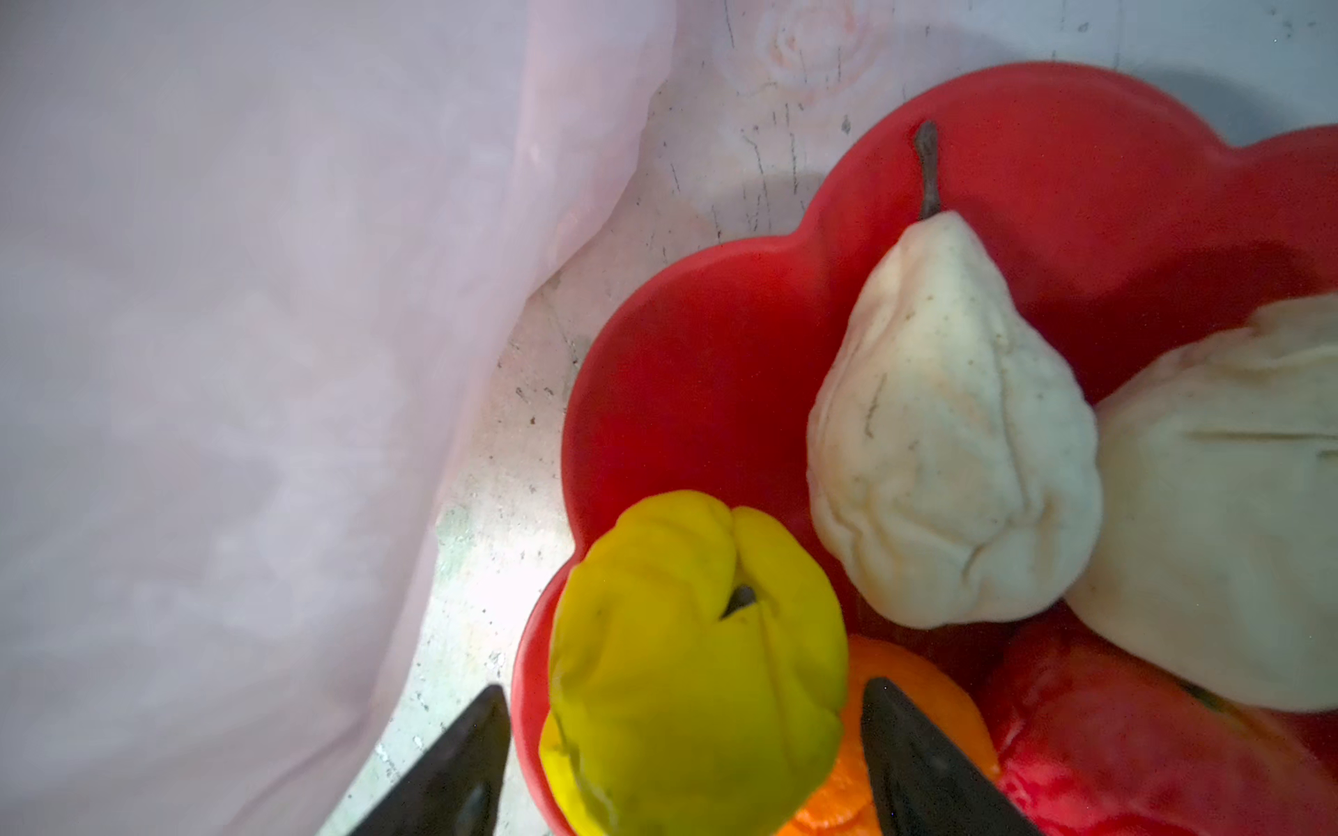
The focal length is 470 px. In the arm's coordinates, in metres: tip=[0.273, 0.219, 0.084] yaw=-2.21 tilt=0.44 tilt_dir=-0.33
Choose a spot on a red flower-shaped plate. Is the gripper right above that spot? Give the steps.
Red flower-shaped plate: pixel (687, 377)
Where the gripper would land: (674, 696)
Error right in the picture ≈ -0.002 m
Error up in the picture ≈ 0.062 m
Picture right, in the arm's axes = (cos(yaw), sin(yaw)) = (cos(-2.21), sin(-2.21)) = (-0.597, -0.803)
Picture up, in the arm's axes = (-sin(yaw), cos(yaw)) = (0.803, -0.597)
Move = error right × picture right + error up × picture up = -0.002 × (-0.597, -0.803) + 0.062 × (0.803, -0.597) = (0.051, -0.035) m
New position = tip + move = (0.273, 0.219) + (0.051, -0.035) = (0.324, 0.184) m
Length of the move = √(0.051² + (-0.035)²) = 0.062 m
Lined up (within 0.02 m)? 0.062 ≥ 0.02, so no
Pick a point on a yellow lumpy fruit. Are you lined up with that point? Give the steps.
Yellow lumpy fruit: pixel (687, 667)
Where the gripper would land: (674, 696)
Error right in the picture ≈ 0.003 m
Error up in the picture ≈ 0.012 m
Picture right, in the arm's axes = (cos(yaw), sin(yaw)) = (cos(-2.21), sin(-2.21)) = (-0.597, -0.803)
Picture up, in the arm's axes = (-sin(yaw), cos(yaw)) = (0.803, -0.597)
Move = error right × picture right + error up × picture up = 0.003 × (-0.597, -0.803) + 0.012 × (0.803, -0.597) = (0.008, -0.010) m
New position = tip + move = (0.273, 0.219) + (0.008, -0.010) = (0.281, 0.209) m
Length of the move = √(0.008² + (-0.010)²) = 0.013 m
Lined up (within 0.02 m)? 0.013 < 0.02, so yes
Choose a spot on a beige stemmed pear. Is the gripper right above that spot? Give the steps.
Beige stemmed pear: pixel (950, 448)
Where the gripper would land: (674, 696)
Error right in the picture ≈ 0.053 m
Error up in the picture ≈ 0.047 m
Picture right, in the arm's axes = (cos(yaw), sin(yaw)) = (cos(-2.21), sin(-2.21)) = (-0.597, -0.803)
Picture up, in the arm's axes = (-sin(yaw), cos(yaw)) = (0.803, -0.597)
Move = error right × picture right + error up × picture up = 0.053 × (-0.597, -0.803) + 0.047 × (0.803, -0.597) = (0.006, -0.071) m
New position = tip + move = (0.273, 0.219) + (0.006, -0.071) = (0.279, 0.148) m
Length of the move = √(0.006² + (-0.071)²) = 0.071 m
Lined up (within 0.02 m)? 0.071 ≥ 0.02, so no
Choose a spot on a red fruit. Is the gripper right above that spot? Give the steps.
Red fruit: pixel (1129, 737)
Where the gripper would land: (674, 696)
Error right in the picture ≈ 0.092 m
Error up in the picture ≈ -0.008 m
Picture right, in the arm's axes = (cos(yaw), sin(yaw)) = (cos(-2.21), sin(-2.21)) = (-0.597, -0.803)
Picture up, in the arm's axes = (-sin(yaw), cos(yaw)) = (0.803, -0.597)
Move = error right × picture right + error up × picture up = 0.092 × (-0.597, -0.803) + (-0.008) × (0.803, -0.597) = (-0.061, -0.069) m
New position = tip + move = (0.273, 0.219) + (-0.061, -0.069) = (0.212, 0.150) m
Length of the move = √((-0.061)² + (-0.069)²) = 0.092 m
Lined up (within 0.02 m)? 0.092 ≥ 0.02, so no
